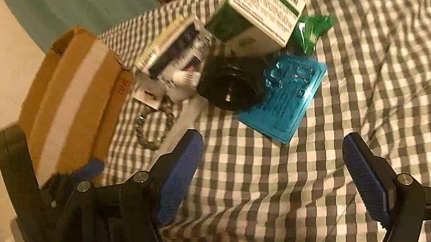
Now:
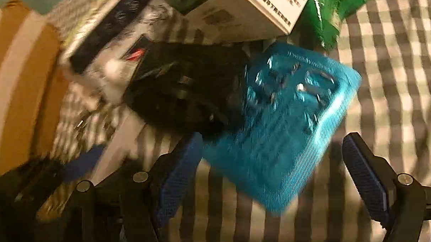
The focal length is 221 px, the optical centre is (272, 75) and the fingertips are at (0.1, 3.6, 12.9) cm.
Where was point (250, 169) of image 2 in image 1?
[269, 120]
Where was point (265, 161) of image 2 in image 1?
[277, 114]
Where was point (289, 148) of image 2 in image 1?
[290, 105]
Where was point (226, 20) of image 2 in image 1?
[250, 43]
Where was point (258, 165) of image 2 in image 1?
[273, 117]
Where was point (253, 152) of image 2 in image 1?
[271, 110]
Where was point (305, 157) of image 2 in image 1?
[298, 109]
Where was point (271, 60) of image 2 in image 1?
[278, 63]
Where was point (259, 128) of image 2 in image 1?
[274, 98]
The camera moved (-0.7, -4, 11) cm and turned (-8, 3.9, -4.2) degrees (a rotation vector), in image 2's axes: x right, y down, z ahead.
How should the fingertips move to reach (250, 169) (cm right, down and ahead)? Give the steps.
Match in image 1: (269, 120)
Lens distortion: small
With the camera's turn undone = (269, 120) rotated by (8, -3.9, 4.2) degrees = (252, 88)
Parallax in y = 88 − 169 = -81 px
Pixels from centre = 88 − 75 = 13 px
Depth = (focal length × move down − pixels from centre × move ahead) / parallax = (221 × (-4) − 13 × 11) / (-81) = (-884 − 143) / (-81) = -1027 / (-81) = 12.7 cm
Right of the camera ≈ -1.4 cm
Down from the camera ≈ 5.8 cm
Offset = (right, down, depth) − fingertips = (-1.4, 5.8, 12.7) − (0.1, 3.6, 12.9) = (-1.5, 2.2, -0.2) cm
Between the fingers? no
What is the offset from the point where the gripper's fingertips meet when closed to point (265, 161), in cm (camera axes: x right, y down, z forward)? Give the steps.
Match in image 1: (277, 114)
Lens distortion: small
With the camera's turn undone = (277, 114) rotated by (8, -3.9, 4.2) degrees = (260, 82)
Parallax in y = 82 − 161 = -79 px
Pixels from centre = 82 − 75 = 7 px
Depth = (focal length × move down − pixels from centre × move ahead) / parallax = (221 × (-4) − 7 × 11) / (-79) = (-884 − 77) / (-79) = -961 / (-79) = 12.2 cm
Right of the camera ≈ -0.4 cm
Down from the camera ≈ 5.0 cm
Offset = (right, down, depth) − fingertips = (-0.4, 5.0, 12.2) − (0.1, 3.6, 12.9) = (-0.5, 1.4, -0.7) cm
Between the fingers? maybe
